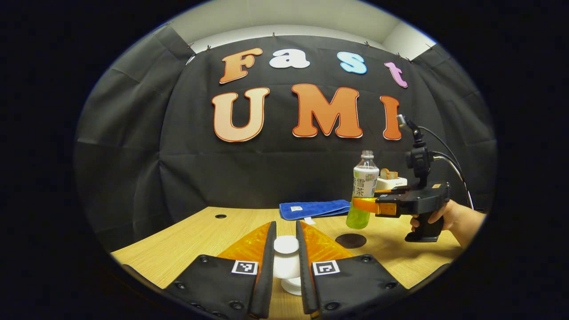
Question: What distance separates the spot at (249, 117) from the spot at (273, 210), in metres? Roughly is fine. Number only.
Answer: 0.55

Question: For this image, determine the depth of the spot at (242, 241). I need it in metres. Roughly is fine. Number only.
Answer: 0.10

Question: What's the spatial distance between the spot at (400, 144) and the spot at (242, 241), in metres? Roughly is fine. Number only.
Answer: 0.90

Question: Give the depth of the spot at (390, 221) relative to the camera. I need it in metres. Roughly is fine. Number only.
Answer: 0.40

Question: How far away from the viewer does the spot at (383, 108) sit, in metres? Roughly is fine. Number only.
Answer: 0.61

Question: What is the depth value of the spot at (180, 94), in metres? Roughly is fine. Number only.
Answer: 0.57

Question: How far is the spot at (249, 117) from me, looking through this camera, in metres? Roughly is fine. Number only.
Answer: 0.65

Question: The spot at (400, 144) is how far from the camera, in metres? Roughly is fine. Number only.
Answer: 0.62

